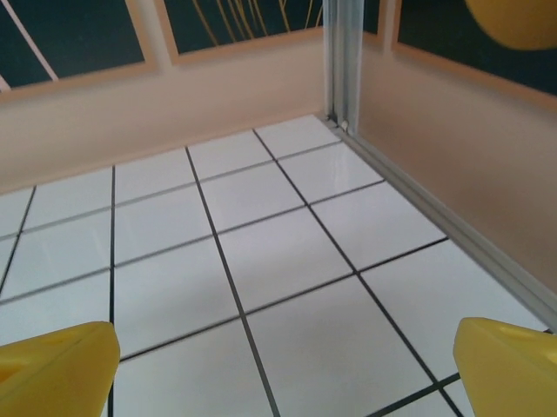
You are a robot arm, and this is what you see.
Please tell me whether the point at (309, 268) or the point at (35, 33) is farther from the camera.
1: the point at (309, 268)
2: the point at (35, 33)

2: the point at (35, 33)

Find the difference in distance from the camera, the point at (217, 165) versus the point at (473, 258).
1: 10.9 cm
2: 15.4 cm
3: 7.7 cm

2: 15.4 cm

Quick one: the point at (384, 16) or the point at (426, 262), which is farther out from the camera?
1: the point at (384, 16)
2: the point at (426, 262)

1: the point at (384, 16)

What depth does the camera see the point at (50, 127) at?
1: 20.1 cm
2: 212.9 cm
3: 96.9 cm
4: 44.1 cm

4: 44.1 cm

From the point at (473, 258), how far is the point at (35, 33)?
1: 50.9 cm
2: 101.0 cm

1: 50.9 cm

